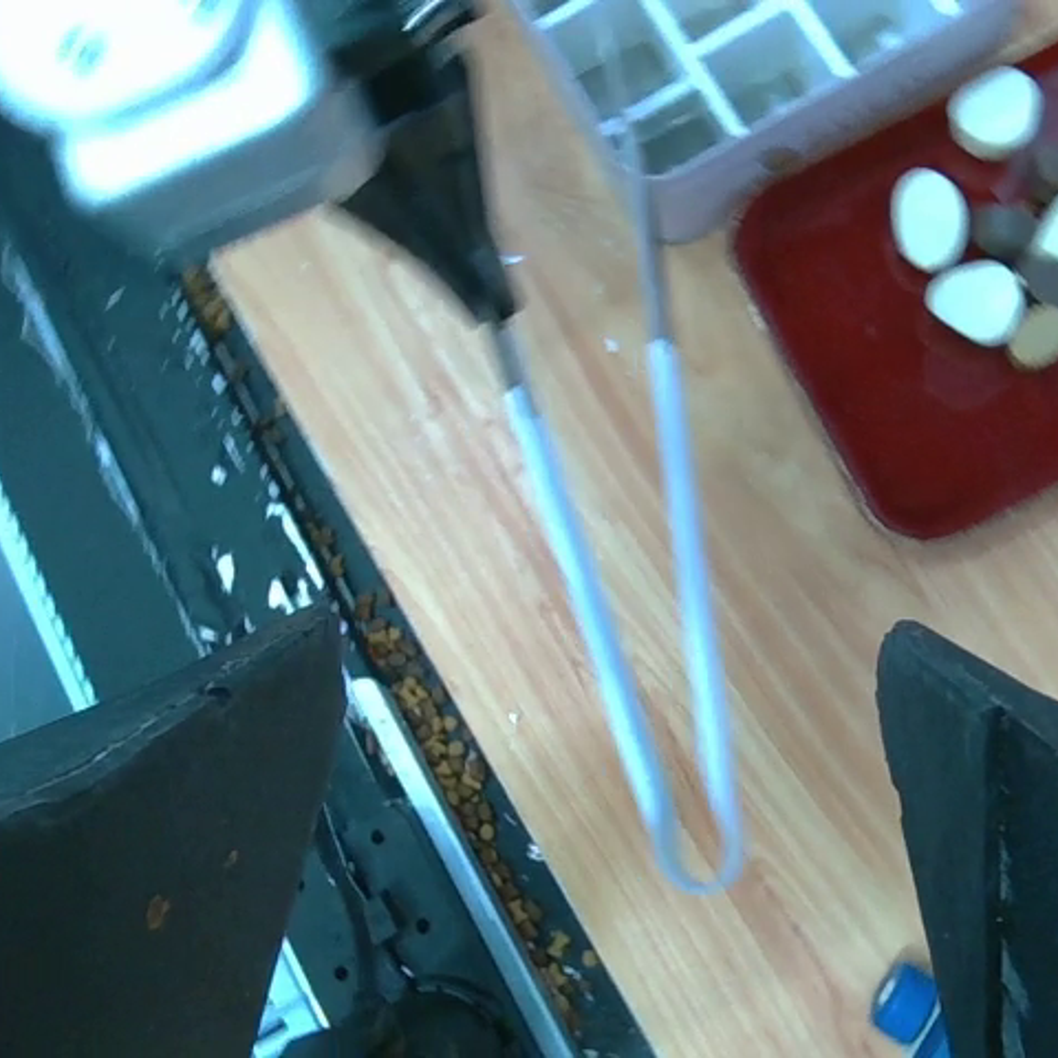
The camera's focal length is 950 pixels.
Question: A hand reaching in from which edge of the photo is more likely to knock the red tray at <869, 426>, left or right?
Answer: right

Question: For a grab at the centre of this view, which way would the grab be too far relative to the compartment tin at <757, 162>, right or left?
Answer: left

